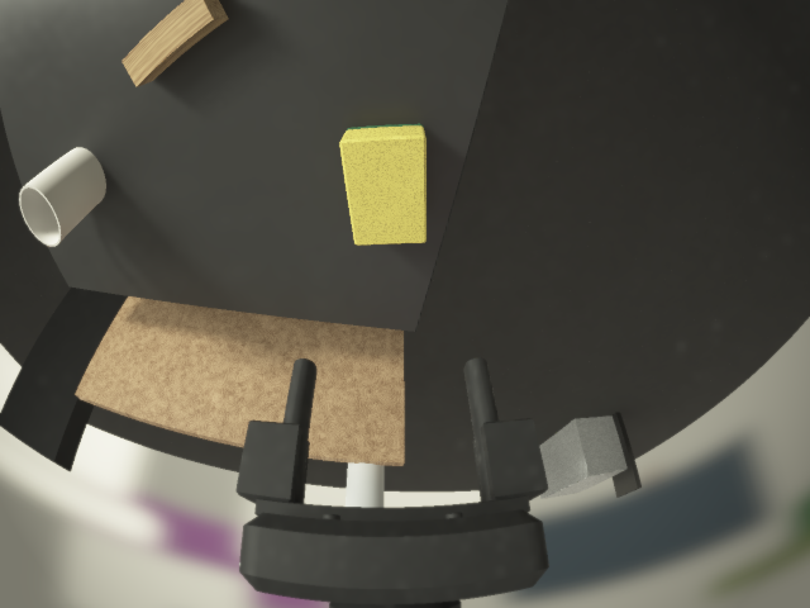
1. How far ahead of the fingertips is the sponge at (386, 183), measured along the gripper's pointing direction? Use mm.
169 millimeters
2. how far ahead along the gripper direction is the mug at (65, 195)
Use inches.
5.9 inches
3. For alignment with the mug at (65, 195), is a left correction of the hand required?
Yes
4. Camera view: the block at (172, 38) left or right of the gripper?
Left
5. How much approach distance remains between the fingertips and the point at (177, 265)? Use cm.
21.6 centimeters
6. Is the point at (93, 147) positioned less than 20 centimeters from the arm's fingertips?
No
